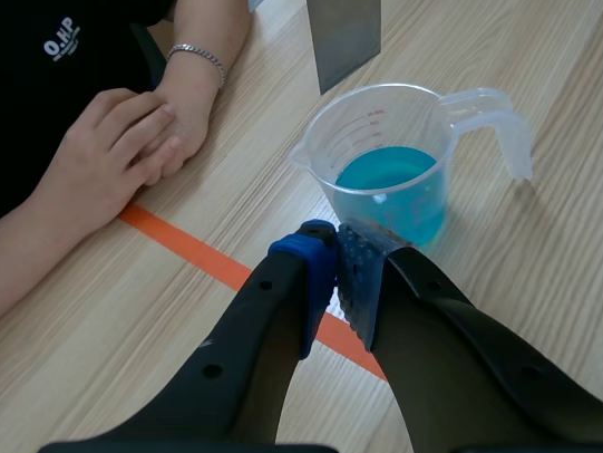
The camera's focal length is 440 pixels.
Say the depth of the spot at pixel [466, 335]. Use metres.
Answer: I'd estimate 0.07 m.
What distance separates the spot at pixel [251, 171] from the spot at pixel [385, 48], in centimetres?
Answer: Approximately 19 cm.
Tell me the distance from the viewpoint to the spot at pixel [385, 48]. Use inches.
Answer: It's 18 in away.
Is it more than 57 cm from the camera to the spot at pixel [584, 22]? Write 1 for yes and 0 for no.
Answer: 0
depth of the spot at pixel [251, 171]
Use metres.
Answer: 0.40 m from the camera.
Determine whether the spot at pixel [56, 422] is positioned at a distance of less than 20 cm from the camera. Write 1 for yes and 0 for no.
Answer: 0
